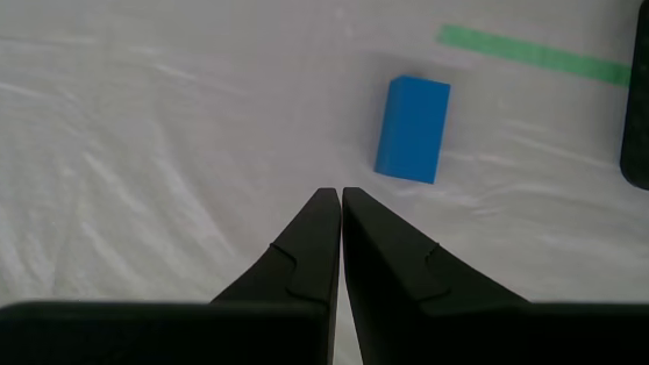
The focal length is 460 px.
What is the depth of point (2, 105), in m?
0.379
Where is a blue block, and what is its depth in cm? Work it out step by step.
Position in the image: (414, 129)
Opposite edges: (404, 177), (421, 78)
Apparent size = √((421 − 404)² + (177 − 78)²) = 100 px
True size ≈ 7.9 cm
Depth = focal length × true size / apparent size = 460 × 7.9 / 100 = 36.3 cm
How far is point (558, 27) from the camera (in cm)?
39.6
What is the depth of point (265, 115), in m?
0.387
